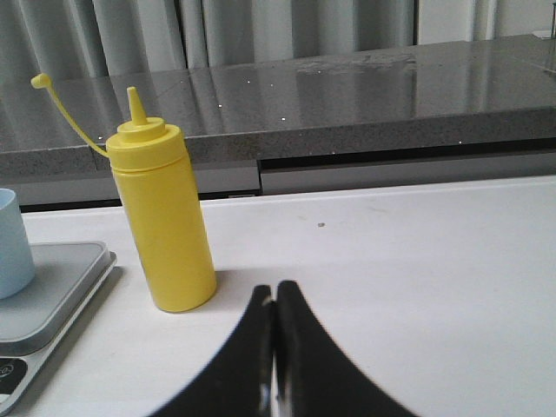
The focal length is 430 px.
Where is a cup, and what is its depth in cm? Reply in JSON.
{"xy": [16, 258], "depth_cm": 37.8}
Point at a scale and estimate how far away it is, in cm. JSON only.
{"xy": [39, 314], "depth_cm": 36.2}
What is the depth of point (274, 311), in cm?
9.6
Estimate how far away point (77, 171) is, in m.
0.606
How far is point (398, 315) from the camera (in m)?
0.367
